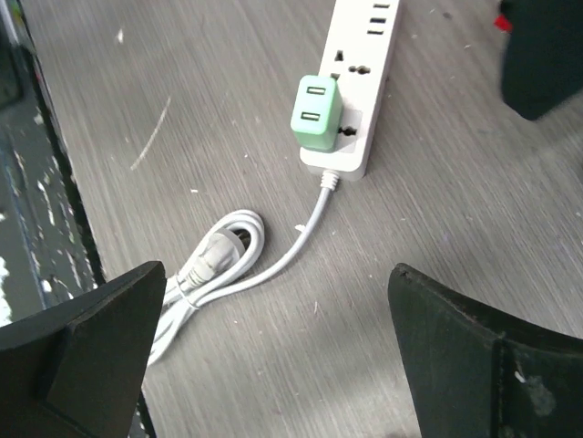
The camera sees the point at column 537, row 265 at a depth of 28.5 cm.
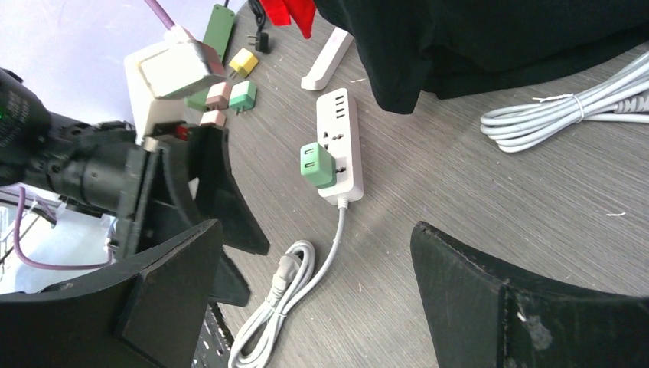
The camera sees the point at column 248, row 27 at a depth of 70.0 cm.
